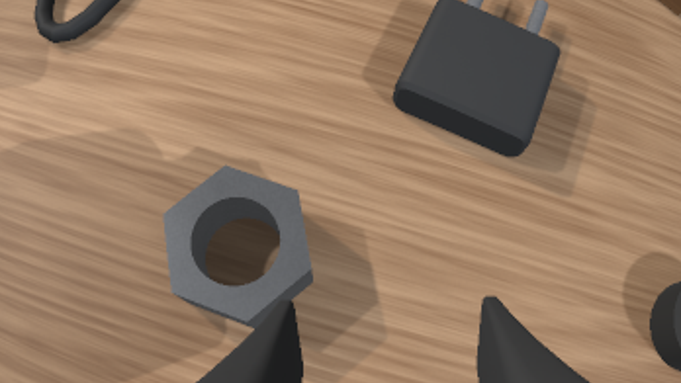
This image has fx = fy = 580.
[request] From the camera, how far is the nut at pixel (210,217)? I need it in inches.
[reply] The camera is 5.4 inches from the nut at pixel (210,217).
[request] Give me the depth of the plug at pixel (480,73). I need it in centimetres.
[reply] Estimated at 14.7 centimetres.
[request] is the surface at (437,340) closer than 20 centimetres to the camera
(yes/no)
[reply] yes
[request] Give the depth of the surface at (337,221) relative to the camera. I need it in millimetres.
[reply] 149 millimetres or so.
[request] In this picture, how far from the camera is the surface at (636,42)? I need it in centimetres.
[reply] 17.2 centimetres or so.
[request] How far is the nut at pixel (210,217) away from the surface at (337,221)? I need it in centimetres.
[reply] Close to 3.3 centimetres.
